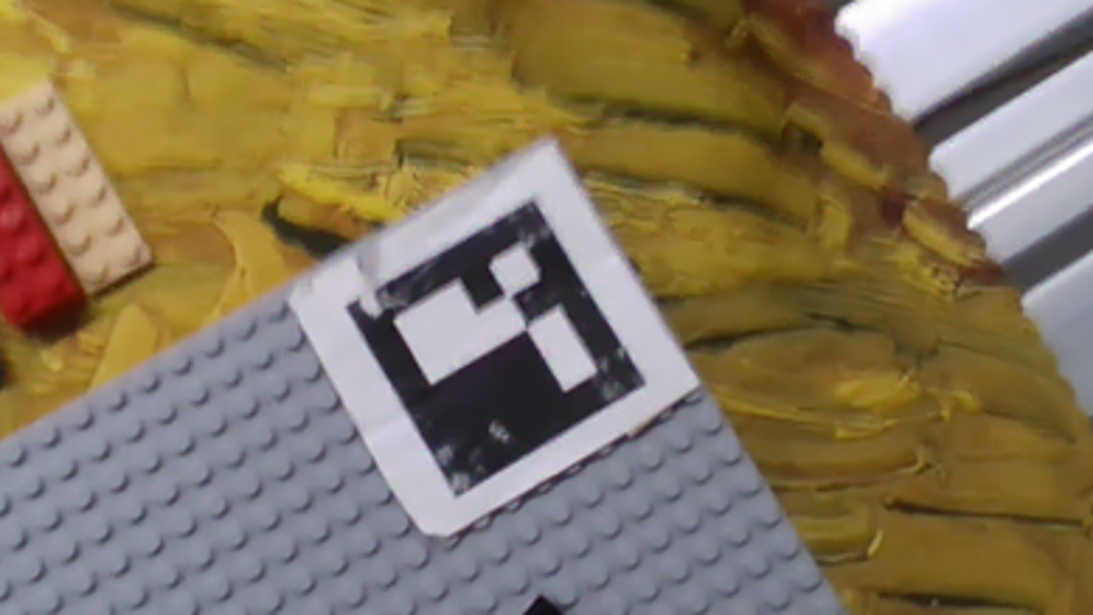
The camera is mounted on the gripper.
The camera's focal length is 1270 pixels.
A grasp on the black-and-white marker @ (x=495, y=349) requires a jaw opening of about 0.07 m.
